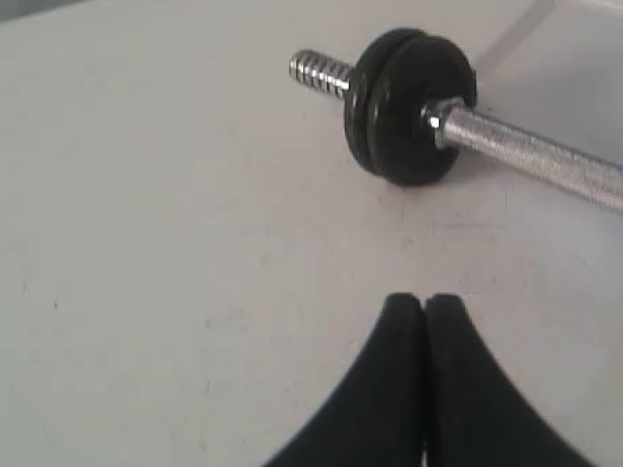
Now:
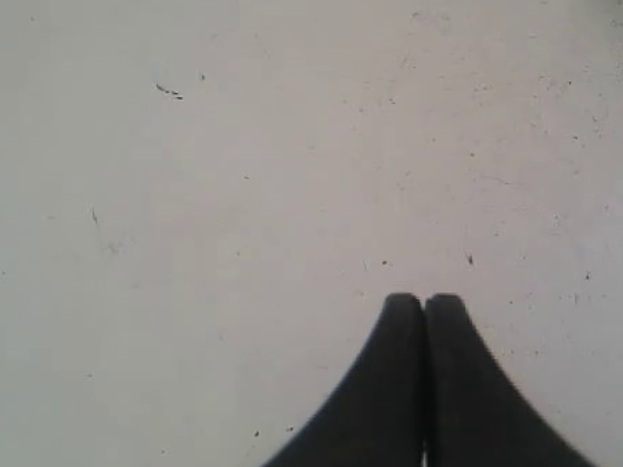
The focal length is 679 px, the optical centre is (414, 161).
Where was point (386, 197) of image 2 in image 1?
out of view
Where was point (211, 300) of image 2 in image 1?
out of view
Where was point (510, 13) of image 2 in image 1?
[302, 279]
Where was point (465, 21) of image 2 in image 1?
[261, 310]
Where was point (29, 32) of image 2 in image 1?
out of view
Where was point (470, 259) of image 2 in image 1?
out of view
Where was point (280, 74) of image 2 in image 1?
out of view
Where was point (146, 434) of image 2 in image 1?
out of view
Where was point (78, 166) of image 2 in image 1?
out of view
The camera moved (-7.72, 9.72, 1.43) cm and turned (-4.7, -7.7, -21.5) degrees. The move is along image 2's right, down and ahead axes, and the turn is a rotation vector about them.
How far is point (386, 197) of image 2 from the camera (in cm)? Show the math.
In image 1: out of view, so can't triangulate
Depth: about 27.3 cm
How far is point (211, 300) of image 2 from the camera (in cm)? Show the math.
In image 1: out of view, so can't triangulate
Depth: about 23.3 cm
